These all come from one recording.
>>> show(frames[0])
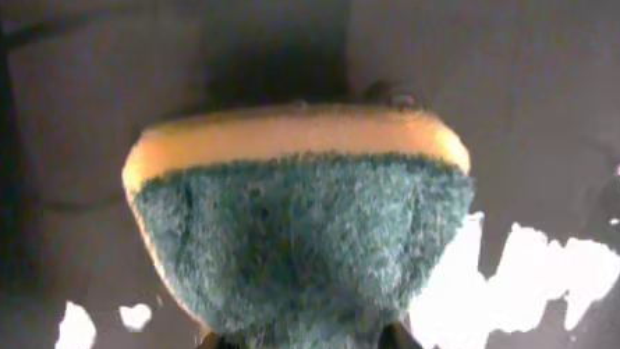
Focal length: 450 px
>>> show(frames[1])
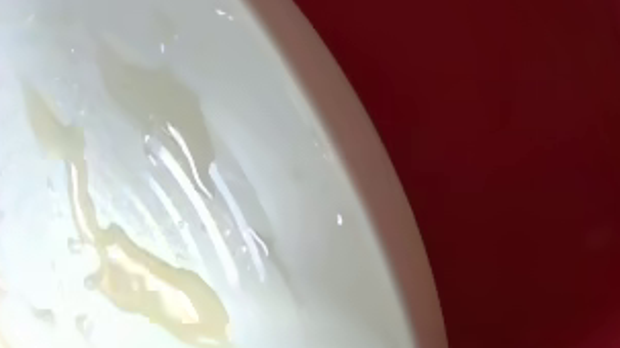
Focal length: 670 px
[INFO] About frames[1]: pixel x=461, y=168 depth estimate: 9.3 centimetres
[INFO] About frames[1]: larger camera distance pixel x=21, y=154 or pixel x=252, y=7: pixel x=21, y=154
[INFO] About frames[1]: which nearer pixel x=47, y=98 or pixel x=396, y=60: pixel x=396, y=60
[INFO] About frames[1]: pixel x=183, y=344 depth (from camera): 13.8 centimetres
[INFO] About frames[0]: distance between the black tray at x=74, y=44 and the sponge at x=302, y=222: 5.3 centimetres
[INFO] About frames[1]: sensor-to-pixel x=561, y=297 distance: 8.9 centimetres
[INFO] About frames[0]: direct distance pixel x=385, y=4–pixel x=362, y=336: 5.9 centimetres
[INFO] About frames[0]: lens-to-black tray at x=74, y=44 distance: 8.1 centimetres
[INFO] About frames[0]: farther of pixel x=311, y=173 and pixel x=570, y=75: pixel x=570, y=75
